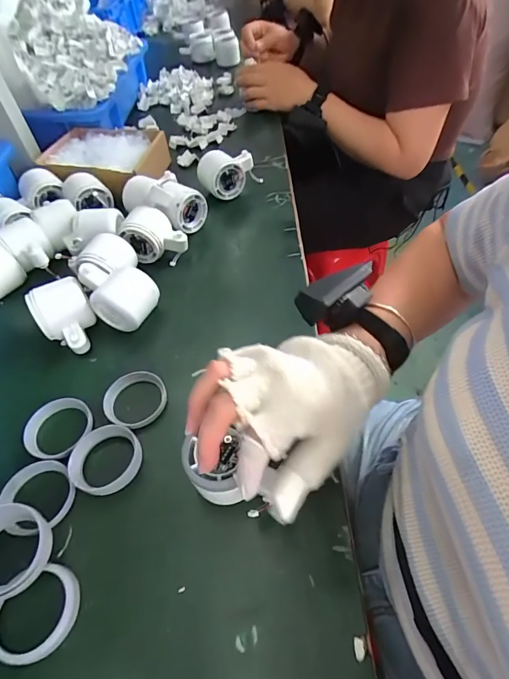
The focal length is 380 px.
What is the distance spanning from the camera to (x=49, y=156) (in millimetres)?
625

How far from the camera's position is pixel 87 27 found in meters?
0.735

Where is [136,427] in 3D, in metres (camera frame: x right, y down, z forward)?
(-0.111, 0.083, 0.366)

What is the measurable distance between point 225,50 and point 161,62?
20.0cm

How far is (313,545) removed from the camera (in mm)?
297

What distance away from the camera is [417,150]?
2.410 feet

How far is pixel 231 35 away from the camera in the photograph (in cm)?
111.6

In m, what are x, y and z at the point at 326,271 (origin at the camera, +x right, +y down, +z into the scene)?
(0.197, -0.185, 1.025)

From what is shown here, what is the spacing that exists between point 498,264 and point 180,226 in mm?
402

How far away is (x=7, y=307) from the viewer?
0.497 meters

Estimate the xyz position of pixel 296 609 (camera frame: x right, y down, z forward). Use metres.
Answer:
(0.030, 0.193, 0.270)

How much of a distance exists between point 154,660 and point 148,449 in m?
0.157

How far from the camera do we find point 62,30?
0.697 m

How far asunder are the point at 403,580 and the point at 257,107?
850 mm

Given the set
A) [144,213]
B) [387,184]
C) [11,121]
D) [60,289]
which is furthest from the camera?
[387,184]

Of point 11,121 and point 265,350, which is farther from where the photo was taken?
point 11,121

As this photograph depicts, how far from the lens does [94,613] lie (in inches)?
10.96

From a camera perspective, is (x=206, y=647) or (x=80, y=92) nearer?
(x=206, y=647)

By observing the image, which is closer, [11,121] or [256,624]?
[256,624]

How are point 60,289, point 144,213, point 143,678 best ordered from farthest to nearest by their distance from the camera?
point 144,213 > point 60,289 > point 143,678

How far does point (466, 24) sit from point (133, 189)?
0.616 metres

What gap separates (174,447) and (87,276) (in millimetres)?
205

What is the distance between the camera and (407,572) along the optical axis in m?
0.313
